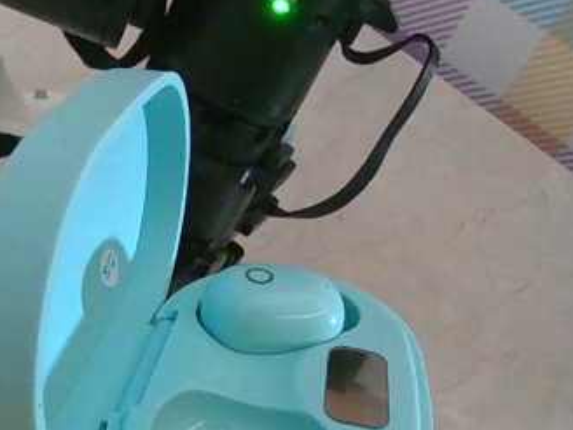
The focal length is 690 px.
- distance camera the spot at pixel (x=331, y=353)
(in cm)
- 9.5 cm
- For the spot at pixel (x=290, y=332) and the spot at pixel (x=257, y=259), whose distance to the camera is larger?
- The spot at pixel (x=257, y=259)
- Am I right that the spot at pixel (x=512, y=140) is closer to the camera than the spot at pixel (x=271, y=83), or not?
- No
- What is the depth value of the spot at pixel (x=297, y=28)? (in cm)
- 21.2 cm
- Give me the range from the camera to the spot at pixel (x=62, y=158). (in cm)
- 6.8 cm
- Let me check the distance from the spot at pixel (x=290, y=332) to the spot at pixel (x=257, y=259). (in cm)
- 34.0 cm
